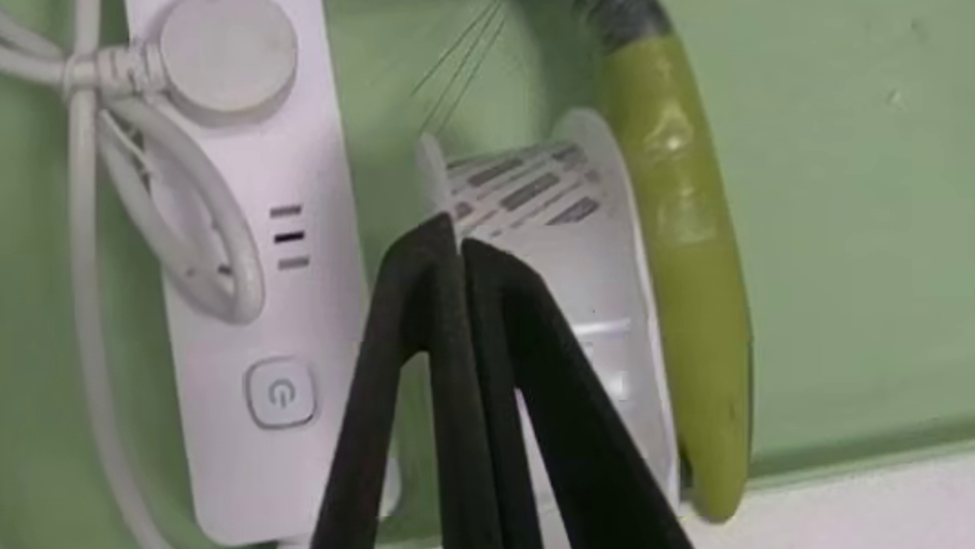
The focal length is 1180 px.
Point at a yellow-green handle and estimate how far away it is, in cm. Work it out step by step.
Pixel: (655, 113)
Endpoints: (639, 40), (742, 494)
Apparent span = √((742 − 639)² + (494 − 40)²) = 466 px
Real span ≈ 11.0 cm
Distance = focal length × real span ÷ apparent span = 1180 × 11.0 ÷ 466 = 27.9 cm
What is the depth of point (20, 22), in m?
0.295
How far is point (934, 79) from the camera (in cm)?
31.7
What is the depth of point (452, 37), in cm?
32.1
